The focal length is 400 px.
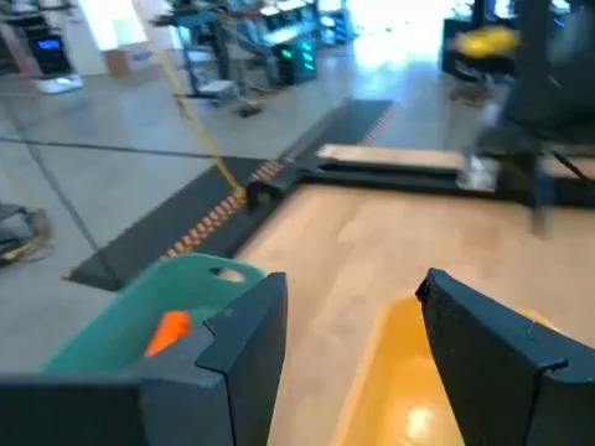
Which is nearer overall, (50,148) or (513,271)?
(513,271)

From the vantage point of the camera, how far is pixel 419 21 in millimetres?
5435

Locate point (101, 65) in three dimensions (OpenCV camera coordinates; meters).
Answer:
(-2.662, -2.145, 5.576)

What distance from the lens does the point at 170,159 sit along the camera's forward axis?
3.310 metres

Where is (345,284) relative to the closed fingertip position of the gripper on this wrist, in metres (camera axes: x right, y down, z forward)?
(0.045, 0.058, 0.399)

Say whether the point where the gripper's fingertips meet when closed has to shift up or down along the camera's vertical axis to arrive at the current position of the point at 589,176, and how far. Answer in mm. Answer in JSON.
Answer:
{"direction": "up", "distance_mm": 95}

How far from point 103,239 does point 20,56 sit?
423.3 cm

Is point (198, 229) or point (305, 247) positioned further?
point (198, 229)

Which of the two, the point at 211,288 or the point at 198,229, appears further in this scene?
the point at 198,229

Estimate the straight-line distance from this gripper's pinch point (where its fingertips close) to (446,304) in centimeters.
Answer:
2.7

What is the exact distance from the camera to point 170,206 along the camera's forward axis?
2601 mm

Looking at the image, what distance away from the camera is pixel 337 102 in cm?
407.6

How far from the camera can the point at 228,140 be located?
3518mm

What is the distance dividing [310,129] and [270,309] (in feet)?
11.540

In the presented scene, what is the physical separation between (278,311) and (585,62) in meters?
0.330

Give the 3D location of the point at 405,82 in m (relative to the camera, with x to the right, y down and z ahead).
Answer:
(1.196, -1.551, 4.370)

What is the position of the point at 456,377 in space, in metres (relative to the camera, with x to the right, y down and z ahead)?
(0.035, 0.034, 0.085)

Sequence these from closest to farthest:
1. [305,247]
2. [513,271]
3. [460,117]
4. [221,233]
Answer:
[513,271] → [305,247] → [221,233] → [460,117]

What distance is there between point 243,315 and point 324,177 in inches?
26.21

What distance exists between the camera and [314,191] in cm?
72.4

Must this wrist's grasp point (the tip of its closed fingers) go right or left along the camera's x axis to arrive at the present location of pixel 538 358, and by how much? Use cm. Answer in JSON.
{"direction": "right", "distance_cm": 2.1}

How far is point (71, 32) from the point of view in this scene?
5305mm

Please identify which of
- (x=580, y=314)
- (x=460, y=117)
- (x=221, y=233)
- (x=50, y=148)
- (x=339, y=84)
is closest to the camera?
(x=580, y=314)

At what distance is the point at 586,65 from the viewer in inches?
11.37

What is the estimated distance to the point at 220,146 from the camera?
342.5cm

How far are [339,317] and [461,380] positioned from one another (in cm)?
38.7

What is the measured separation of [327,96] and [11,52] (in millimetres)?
3973
